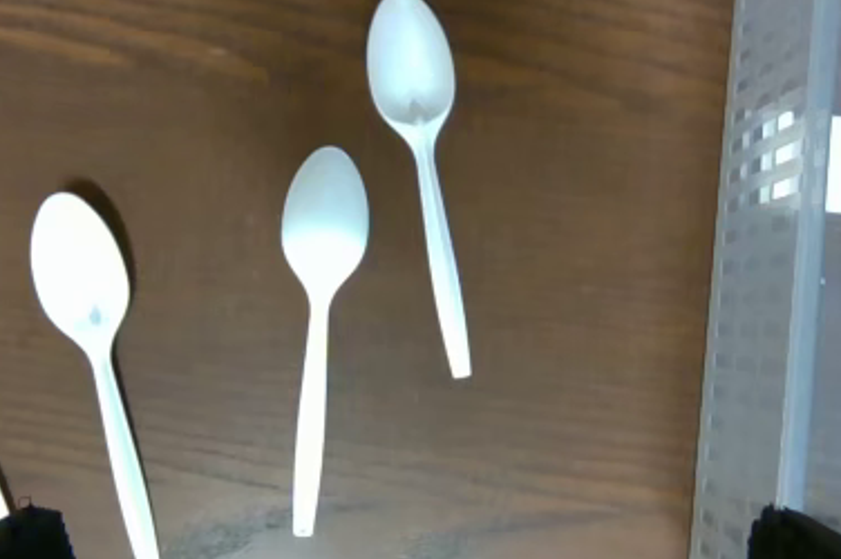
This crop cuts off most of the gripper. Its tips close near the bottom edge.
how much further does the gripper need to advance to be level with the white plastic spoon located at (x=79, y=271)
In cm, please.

20.7cm

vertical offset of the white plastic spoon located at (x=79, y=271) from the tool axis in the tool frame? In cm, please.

5.4cm down

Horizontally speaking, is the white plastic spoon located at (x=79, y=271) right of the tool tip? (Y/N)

N

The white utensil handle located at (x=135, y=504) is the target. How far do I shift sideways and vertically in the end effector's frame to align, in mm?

113mm left, then 145mm down

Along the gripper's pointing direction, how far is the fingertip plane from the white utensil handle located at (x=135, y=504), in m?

0.167m

